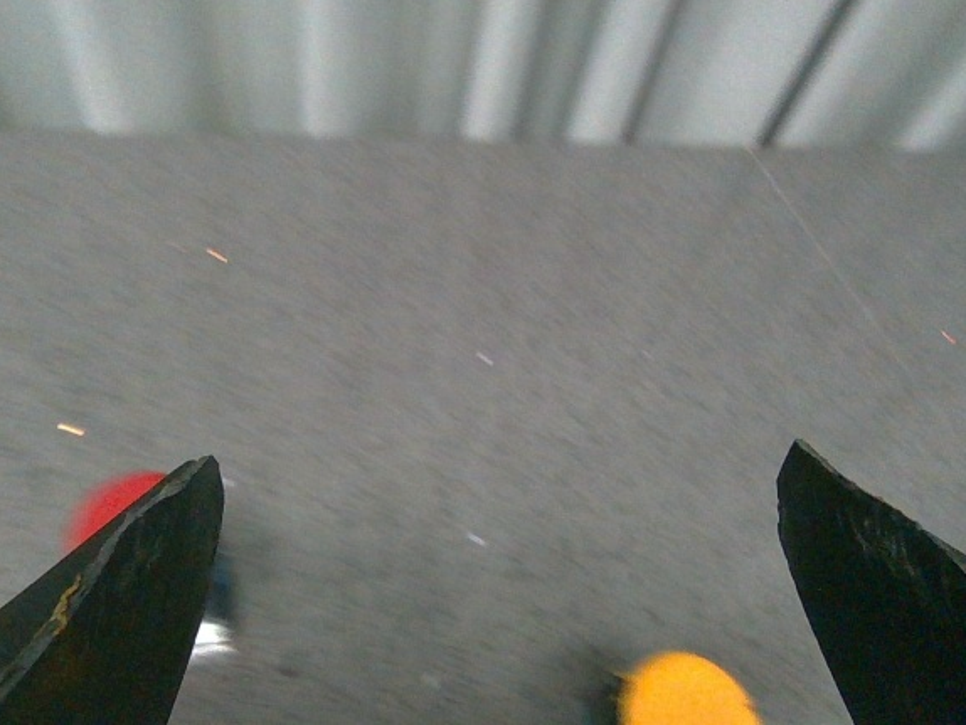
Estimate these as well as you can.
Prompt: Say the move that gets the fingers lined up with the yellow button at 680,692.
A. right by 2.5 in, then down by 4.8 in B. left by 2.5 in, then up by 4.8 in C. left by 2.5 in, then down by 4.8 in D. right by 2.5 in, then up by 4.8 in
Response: A.

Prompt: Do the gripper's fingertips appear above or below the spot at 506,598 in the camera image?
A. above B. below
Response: A.

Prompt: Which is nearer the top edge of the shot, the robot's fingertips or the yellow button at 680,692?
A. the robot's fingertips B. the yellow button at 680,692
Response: A.

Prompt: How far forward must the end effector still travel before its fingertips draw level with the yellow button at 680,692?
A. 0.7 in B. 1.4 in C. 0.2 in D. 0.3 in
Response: B.

